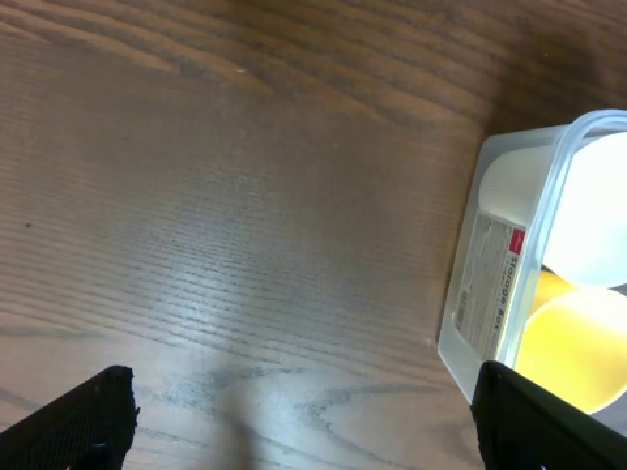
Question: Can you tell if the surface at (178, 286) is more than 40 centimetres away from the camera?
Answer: No

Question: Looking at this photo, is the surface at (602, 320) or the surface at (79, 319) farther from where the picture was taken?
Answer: The surface at (79, 319)

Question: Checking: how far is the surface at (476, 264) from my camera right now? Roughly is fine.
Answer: 27 centimetres

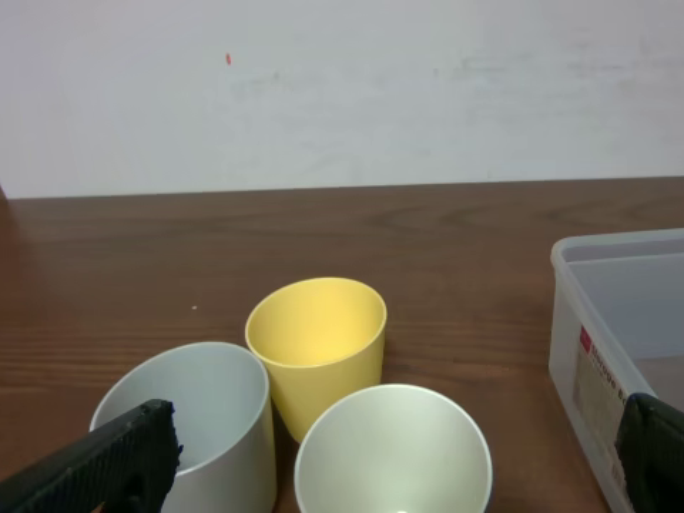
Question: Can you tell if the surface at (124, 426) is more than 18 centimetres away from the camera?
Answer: No

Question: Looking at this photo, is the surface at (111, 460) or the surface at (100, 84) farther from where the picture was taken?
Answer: The surface at (100, 84)

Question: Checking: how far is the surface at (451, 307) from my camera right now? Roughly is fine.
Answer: 38 centimetres

